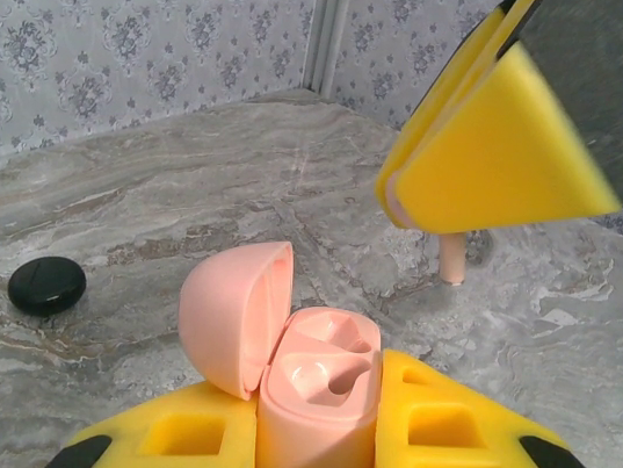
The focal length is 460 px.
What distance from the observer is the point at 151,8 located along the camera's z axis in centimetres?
52.3

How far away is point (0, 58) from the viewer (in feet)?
1.393

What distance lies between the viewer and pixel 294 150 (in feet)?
1.943

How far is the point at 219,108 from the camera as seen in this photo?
0.647 metres

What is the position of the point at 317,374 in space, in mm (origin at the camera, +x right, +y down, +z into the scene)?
(1, 24, 80)

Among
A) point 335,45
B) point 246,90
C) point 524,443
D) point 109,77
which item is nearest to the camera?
point 524,443

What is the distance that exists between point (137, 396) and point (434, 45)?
658 mm

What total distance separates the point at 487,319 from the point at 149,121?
482 mm

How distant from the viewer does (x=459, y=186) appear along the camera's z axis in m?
0.083

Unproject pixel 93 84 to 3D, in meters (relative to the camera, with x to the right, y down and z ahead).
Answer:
(-0.254, -0.174, 0.513)

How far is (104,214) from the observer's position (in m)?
0.414

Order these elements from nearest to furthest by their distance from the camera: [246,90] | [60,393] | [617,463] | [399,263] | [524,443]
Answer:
1. [524,443]
2. [60,393]
3. [617,463]
4. [399,263]
5. [246,90]

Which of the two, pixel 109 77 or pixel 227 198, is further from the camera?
pixel 109 77

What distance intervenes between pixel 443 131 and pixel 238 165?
47.0 centimetres

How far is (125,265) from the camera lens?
0.368 m

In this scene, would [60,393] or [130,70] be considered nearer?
[60,393]

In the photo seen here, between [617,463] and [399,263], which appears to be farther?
[399,263]

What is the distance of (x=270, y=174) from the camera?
0.530 m

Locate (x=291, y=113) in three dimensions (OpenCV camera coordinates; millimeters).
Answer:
(-30, -185, 692)

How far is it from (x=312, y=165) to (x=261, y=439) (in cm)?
51.0

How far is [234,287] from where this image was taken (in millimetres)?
72

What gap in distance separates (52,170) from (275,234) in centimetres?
23.7

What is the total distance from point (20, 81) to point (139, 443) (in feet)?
1.671
